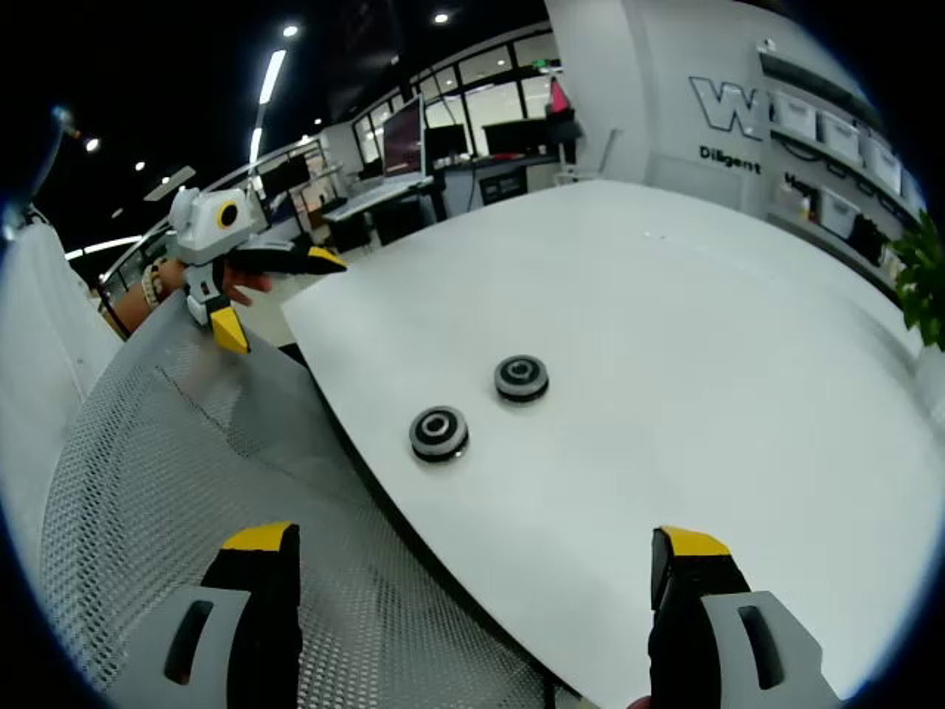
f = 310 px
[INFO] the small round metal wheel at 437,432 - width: 4 cm.
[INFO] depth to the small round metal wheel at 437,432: 21 cm.
